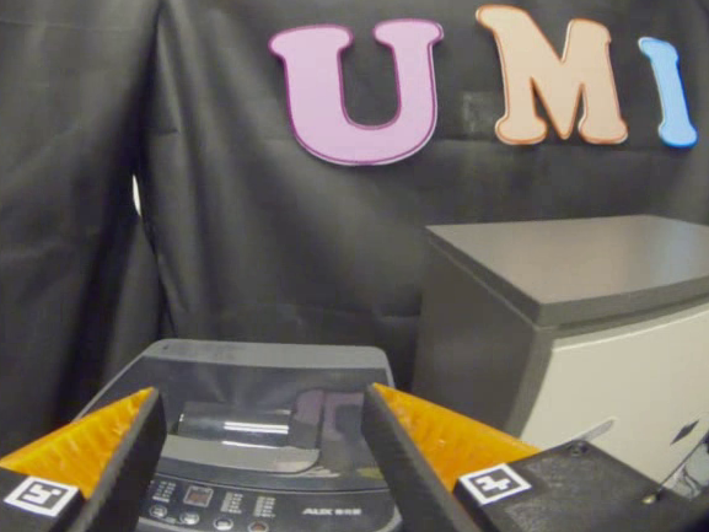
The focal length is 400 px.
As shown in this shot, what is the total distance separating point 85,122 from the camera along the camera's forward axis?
0.42m

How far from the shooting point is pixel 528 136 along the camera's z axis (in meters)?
0.57

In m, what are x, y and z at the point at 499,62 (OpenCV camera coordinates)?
(0.252, -0.357, 0.538)

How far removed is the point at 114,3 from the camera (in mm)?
406

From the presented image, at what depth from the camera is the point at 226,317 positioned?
59.2 cm

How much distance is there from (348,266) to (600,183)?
0.48 m

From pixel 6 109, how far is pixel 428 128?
0.56 metres

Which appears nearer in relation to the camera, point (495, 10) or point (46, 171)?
point (46, 171)

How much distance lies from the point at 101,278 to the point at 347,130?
439mm

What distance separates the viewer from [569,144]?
0.58 m

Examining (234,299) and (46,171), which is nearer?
(46,171)

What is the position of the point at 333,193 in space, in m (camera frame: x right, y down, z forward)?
(-0.028, -0.118, 0.566)

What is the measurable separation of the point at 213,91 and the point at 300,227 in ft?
0.89

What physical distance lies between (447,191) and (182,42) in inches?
19.00

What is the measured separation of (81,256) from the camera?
454 mm

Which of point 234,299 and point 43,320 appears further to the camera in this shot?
point 234,299

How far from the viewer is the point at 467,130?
55.7 cm

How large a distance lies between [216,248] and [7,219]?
1.001 ft

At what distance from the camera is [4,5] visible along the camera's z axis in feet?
0.76

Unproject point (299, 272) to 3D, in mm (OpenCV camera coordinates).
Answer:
(-79, 11, 581)

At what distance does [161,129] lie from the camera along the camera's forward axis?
0.52m
